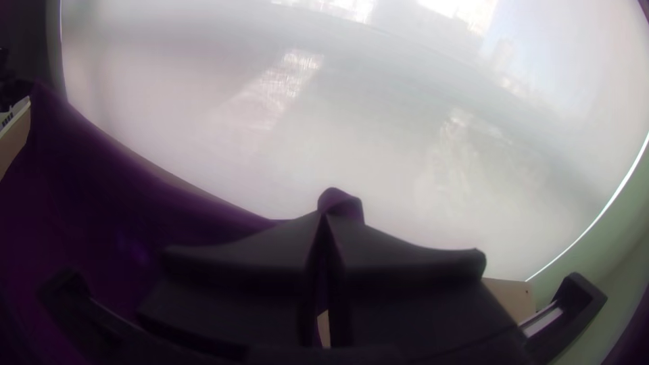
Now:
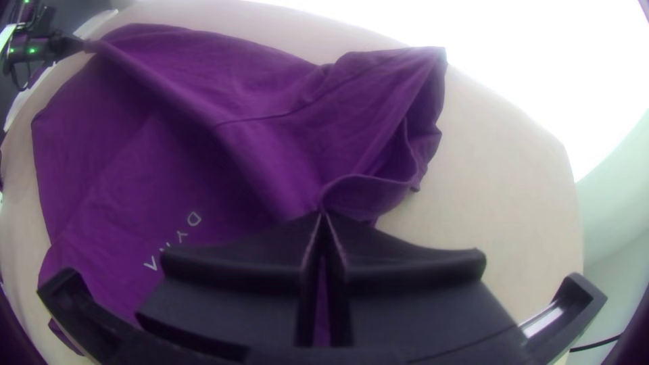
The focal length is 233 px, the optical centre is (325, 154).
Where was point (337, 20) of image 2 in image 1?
[191, 191]
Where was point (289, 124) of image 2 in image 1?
out of view
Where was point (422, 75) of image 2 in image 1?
out of view
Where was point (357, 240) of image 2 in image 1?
on the gripper
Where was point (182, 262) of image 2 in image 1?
on the gripper
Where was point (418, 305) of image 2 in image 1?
on the gripper
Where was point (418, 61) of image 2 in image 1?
out of view
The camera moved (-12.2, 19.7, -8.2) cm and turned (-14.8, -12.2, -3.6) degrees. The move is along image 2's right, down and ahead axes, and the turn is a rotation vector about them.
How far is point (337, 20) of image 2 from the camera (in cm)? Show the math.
Match in image 1: (191, 191)
Lens distortion: too large to triangulate
Depth ≈ 34.7 cm
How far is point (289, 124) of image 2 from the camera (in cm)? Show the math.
Match in image 1: out of view, so can't triangulate
Depth ≈ 16.5 cm
